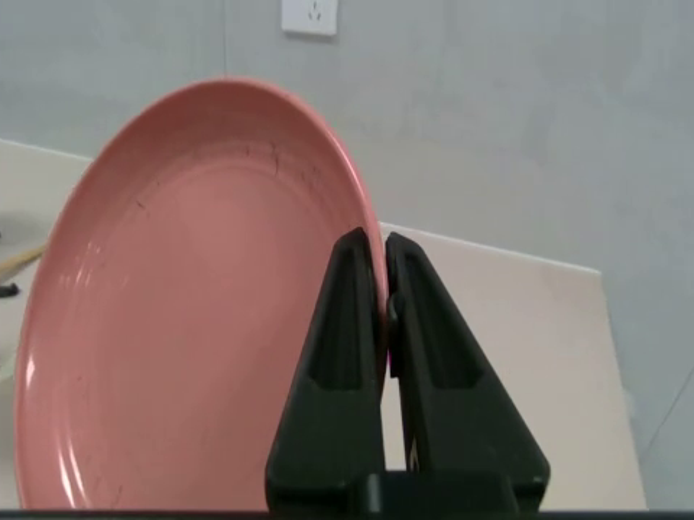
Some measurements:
The z-distance from the camera to the point at [660, 449] is 0.79 metres.
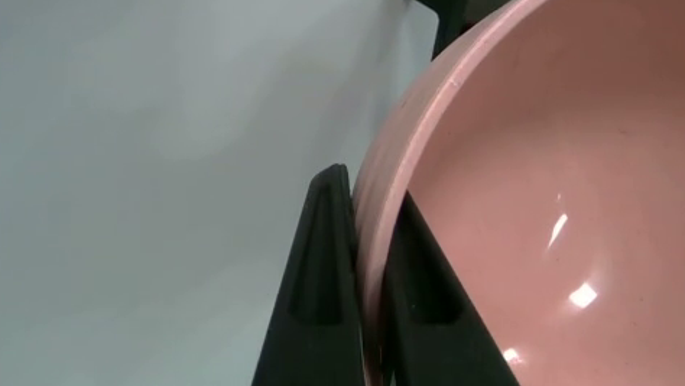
The z-distance from the camera to the point at [301, 136] is 0.20 metres.
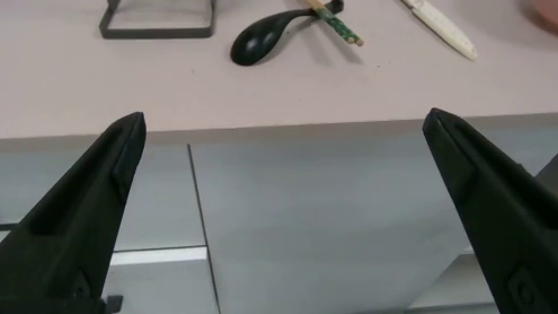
The z-distance from the camera to the point at [391, 142] is 0.34 metres.
